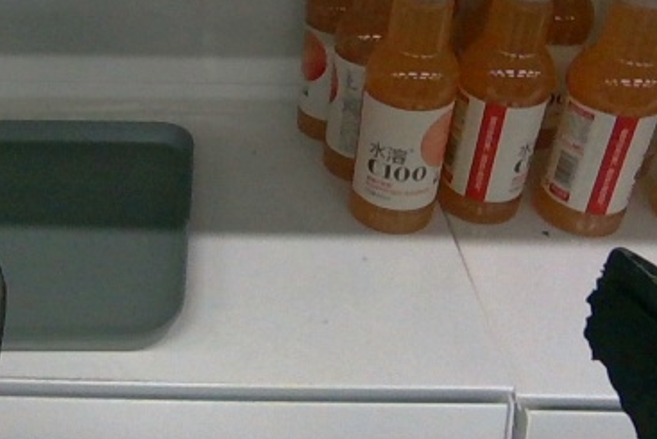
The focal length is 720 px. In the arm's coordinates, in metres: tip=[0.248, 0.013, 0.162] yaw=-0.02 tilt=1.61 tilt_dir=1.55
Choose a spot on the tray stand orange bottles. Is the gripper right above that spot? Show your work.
Tray stand orange bottles: pixel (502, 88)
Spot straight below the gripper: below the picture
Offset right in the picture ≈ 0.177 m
Offset up in the picture ≈ 0.361 m
Picture right, in the arm's axes = (cos(yaw), sin(yaw)) = (cos(-0.02), sin(-0.02)) = (1.000, -0.020)
Picture up, in the arm's axes = (-sin(yaw), cos(yaw)) = (0.020, 1.000)
Move = offset right × picture right + offset up × picture up = 0.177 × (1.000, -0.020) + 0.361 × (0.020, 1.000) = (0.184, 0.357) m
Target = tip + move = (0.248, 0.013) + (0.184, 0.357) = (0.432, 0.370) m
Length of the move = √(0.184² + 0.357²) = 0.402 m
Lined up (within 0.02 m)? 0.402 ≥ 0.02, so no
